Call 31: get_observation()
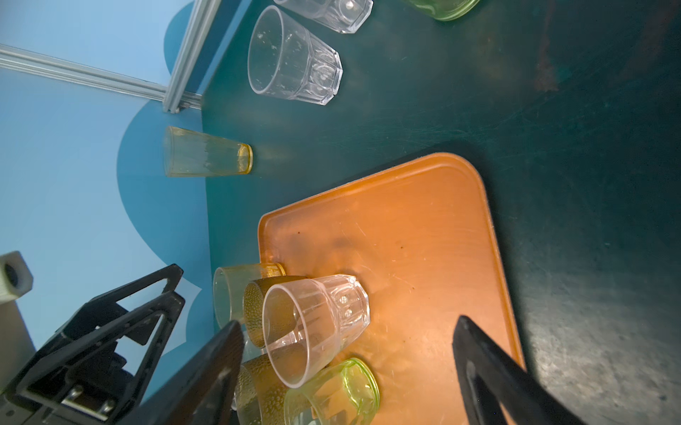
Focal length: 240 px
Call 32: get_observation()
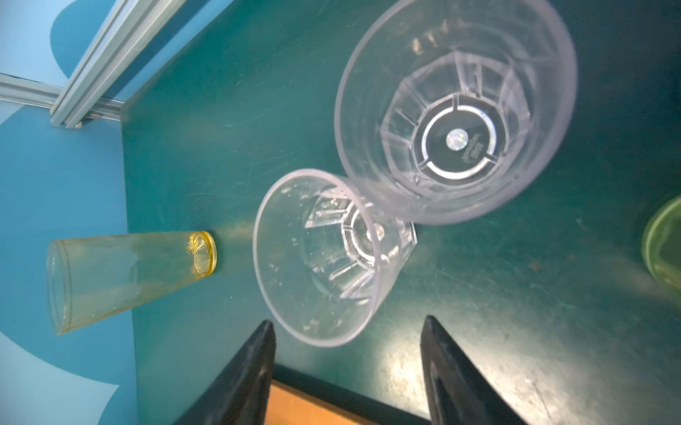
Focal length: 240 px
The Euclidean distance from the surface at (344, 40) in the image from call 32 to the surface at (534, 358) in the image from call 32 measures 25.8 cm.
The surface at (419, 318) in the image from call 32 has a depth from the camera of 18.1 cm.
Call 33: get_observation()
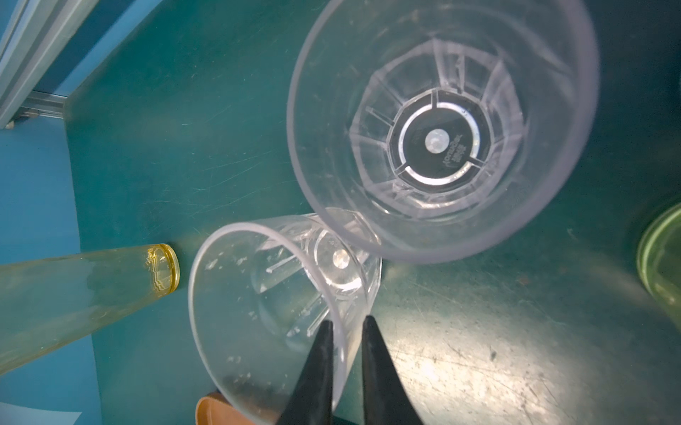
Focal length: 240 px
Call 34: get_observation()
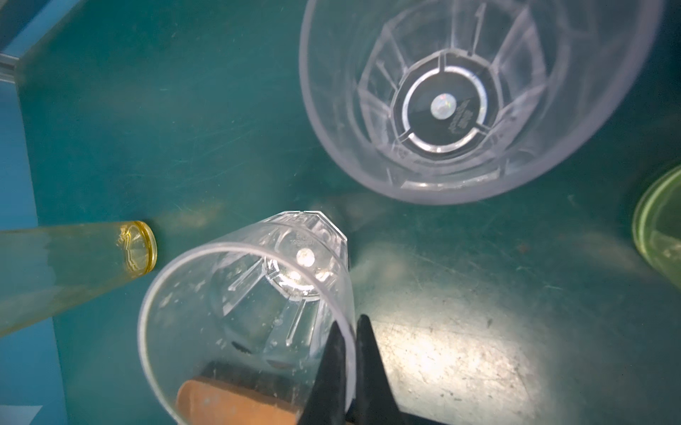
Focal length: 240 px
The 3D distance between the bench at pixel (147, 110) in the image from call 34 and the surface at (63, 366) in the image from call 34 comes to 47.8 cm.
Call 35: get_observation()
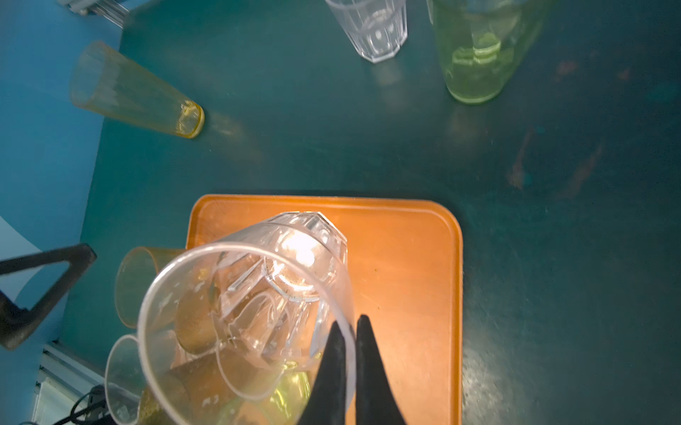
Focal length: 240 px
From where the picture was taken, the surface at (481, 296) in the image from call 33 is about 14.1 cm away.
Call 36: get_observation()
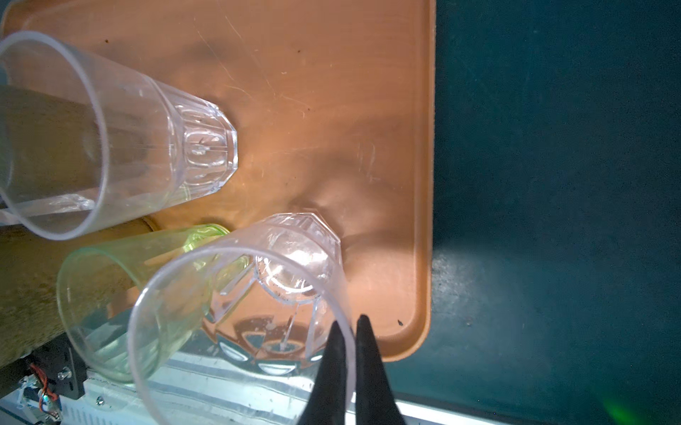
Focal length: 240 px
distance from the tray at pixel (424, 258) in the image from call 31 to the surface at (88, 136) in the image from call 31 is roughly 84.1 cm
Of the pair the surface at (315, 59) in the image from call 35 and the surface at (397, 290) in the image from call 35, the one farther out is the surface at (315, 59) in the image from call 35.
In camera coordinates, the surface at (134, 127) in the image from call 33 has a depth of 33.1 cm.
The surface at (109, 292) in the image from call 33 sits 23.7 cm from the camera.
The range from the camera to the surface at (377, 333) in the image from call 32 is 19.9 cm.
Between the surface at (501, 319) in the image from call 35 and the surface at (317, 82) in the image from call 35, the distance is 33.3 cm.
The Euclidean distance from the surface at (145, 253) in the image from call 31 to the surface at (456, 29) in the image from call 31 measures 81.1 cm.
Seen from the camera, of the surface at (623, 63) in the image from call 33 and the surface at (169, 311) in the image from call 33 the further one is the surface at (169, 311) in the image from call 33.
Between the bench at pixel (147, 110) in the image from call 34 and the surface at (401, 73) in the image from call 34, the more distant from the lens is the bench at pixel (147, 110) in the image from call 34.
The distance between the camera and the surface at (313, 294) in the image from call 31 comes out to 22.4 cm.
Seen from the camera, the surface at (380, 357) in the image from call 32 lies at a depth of 19.8 cm.
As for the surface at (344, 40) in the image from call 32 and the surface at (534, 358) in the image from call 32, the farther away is the surface at (344, 40) in the image from call 32.
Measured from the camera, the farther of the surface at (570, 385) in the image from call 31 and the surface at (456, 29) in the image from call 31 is the surface at (456, 29) in the image from call 31.
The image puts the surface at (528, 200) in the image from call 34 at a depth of 12.9 cm.
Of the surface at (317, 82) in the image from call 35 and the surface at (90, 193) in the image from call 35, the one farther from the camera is the surface at (90, 193) in the image from call 35.
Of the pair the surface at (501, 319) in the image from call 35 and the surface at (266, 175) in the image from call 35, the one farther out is the surface at (266, 175) in the image from call 35.
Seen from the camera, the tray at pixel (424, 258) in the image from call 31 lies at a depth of 21.9 cm.
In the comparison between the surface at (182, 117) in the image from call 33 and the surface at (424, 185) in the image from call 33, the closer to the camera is the surface at (424, 185) in the image from call 33.
